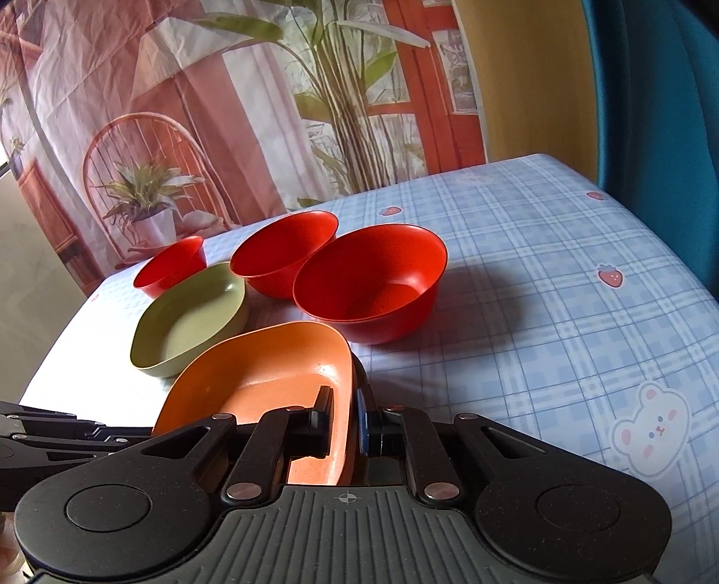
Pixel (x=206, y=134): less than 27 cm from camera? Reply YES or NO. NO.
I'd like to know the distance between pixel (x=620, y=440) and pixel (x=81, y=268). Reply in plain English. The 3D distance between pixel (x=620, y=440) and pixel (x=81, y=268) comes to 126.0 cm.
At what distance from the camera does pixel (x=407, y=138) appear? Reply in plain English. Pixel (x=407, y=138) lies at roughly 50.8 cm from the camera.
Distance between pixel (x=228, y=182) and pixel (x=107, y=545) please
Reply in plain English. The distance from pixel (x=228, y=182) to pixel (x=107, y=545) is 69.0 cm.
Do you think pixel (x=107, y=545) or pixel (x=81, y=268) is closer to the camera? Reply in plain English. Of the two, pixel (x=107, y=545) and pixel (x=81, y=268), the one nearest the camera is pixel (x=107, y=545).
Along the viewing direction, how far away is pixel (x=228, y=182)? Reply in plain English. The picture puts pixel (x=228, y=182) at a depth of 62.2 cm.
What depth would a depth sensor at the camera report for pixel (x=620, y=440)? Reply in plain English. The picture puts pixel (x=620, y=440) at a depth of 13.4 cm.
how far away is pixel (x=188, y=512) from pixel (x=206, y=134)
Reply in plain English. Measured point to point, pixel (x=206, y=134) and pixel (x=188, y=512) are 67.0 cm apart.
